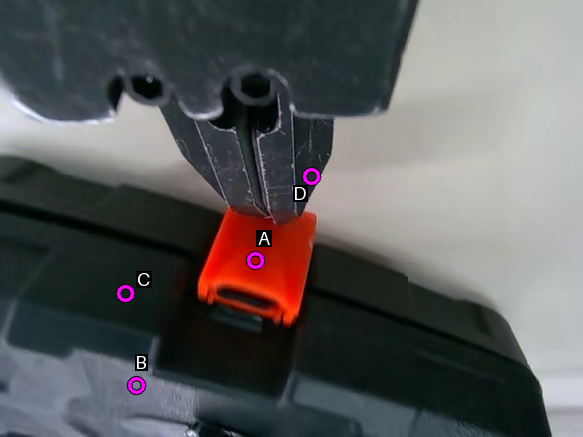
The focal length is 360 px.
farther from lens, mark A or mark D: Mark A
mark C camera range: 0.10 m
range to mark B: 0.11 m
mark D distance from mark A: 0.03 m
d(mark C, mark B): 0.03 m
